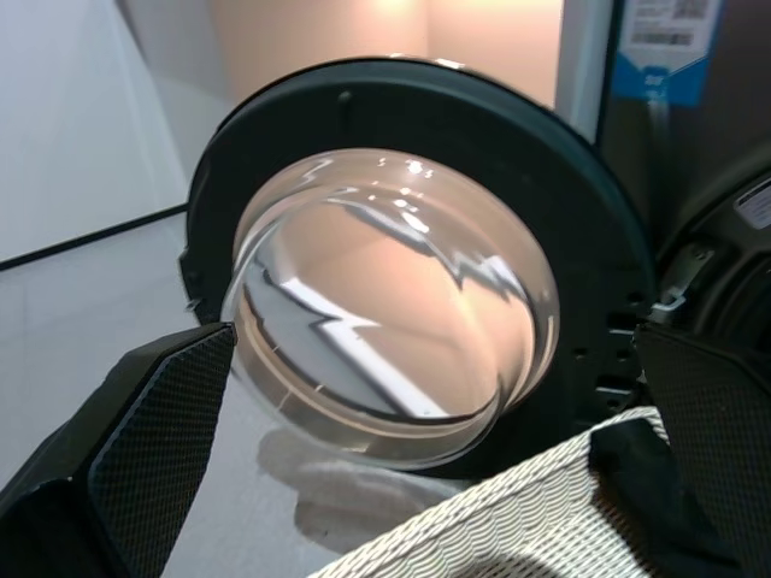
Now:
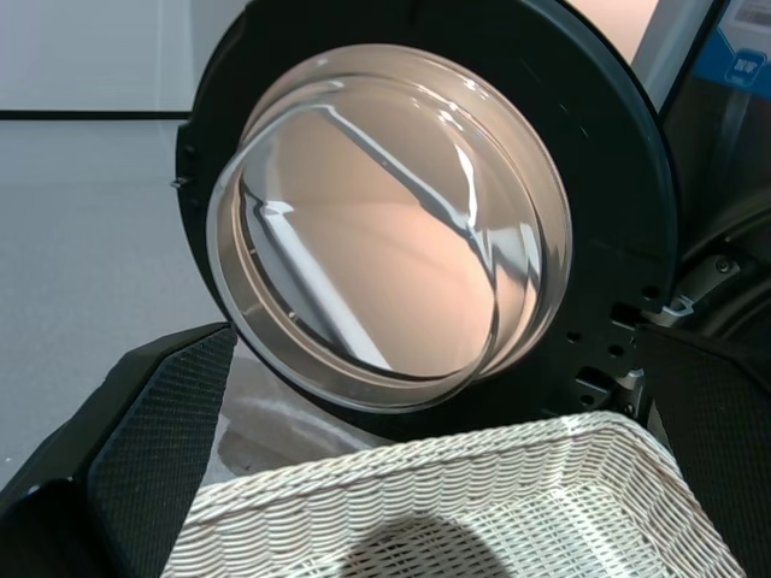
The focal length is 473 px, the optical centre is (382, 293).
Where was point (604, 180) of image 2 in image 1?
[559, 213]
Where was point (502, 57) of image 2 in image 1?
[434, 138]
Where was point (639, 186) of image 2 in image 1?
[592, 211]
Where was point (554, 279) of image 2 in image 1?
[544, 307]
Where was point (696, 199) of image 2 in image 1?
[654, 199]
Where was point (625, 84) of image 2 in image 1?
[550, 129]
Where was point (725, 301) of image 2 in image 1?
[711, 284]
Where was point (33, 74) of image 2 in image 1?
[44, 215]
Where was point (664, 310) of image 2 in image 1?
[655, 307]
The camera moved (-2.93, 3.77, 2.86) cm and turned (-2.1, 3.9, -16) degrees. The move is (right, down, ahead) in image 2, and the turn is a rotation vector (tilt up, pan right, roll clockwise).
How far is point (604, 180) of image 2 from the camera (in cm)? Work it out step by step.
In image 1: (559, 213)
Lens distortion: small
Without the rotation = (559, 213) rotated by (2.1, -3.9, 16) degrees = (541, 244)
Shift in y = 244 - 180 = 64 px
Pixels from centre = 244 - 293 = -49 px
Depth = (focal length · move down - pixels from centre · move ahead) / shift = (473 · 3.77 - (-49) · 2.86) / 64 = (1783.21 - (-140.14)) / 64 = 1923.35 / 64 = 30.1 cm
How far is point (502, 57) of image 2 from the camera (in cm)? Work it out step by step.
In image 1: (434, 138)
Lens distortion: small
Without the rotation = (434, 138) rotated by (2.1, -3.9, 16) degrees = (446, 136)
Shift in y = 136 - 57 = 79 px
Pixels from centre = 136 - 293 = -157 px
Depth = (focal length · move down - pixels from centre · move ahead) / shift = (473 · 3.77 - (-157) · 2.86) / 79 = (1783.21 - (-449.02)) / 79 = 2232.23 / 79 = 28.3 cm
